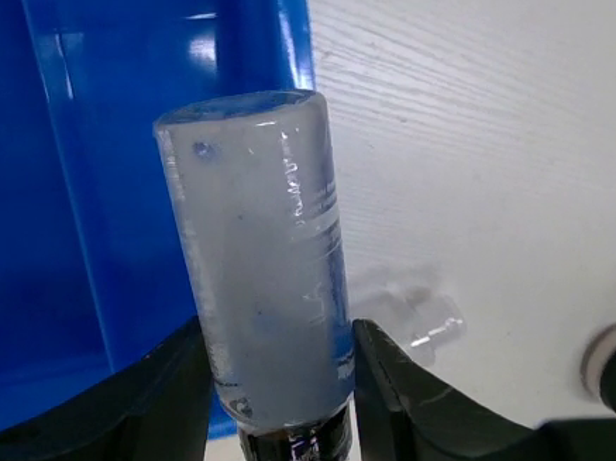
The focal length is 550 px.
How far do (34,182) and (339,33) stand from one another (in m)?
0.162

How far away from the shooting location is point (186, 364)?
10.7 cm

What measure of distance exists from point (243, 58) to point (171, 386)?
200mm

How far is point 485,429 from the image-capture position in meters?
0.071

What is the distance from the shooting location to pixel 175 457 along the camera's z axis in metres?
0.094

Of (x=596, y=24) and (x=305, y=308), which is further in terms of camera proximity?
(x=596, y=24)

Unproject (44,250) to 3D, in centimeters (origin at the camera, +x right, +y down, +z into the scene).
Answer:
(-12.8, 1.0, 26.6)

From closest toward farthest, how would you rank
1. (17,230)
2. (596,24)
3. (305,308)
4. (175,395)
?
(175,395) → (305,308) → (17,230) → (596,24)

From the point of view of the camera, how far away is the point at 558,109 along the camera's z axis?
315 mm

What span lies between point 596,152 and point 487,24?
0.105 meters

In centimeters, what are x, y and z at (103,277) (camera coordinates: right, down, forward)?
(-10.1, 2.3, 27.0)

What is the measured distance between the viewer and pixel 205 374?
0.122 m

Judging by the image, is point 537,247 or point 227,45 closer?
point 227,45

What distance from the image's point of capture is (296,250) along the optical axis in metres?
0.112

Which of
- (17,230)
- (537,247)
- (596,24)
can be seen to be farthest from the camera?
(537,247)

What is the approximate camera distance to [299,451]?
126 millimetres

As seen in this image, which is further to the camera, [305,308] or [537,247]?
[537,247]

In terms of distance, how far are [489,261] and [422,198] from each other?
6.2cm

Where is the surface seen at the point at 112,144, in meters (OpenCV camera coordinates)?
(-0.092, -0.040, 0.261)

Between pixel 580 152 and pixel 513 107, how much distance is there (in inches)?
2.12

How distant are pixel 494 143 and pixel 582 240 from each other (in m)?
0.092

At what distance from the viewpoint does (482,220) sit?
1.056 ft

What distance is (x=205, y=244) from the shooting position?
112 mm
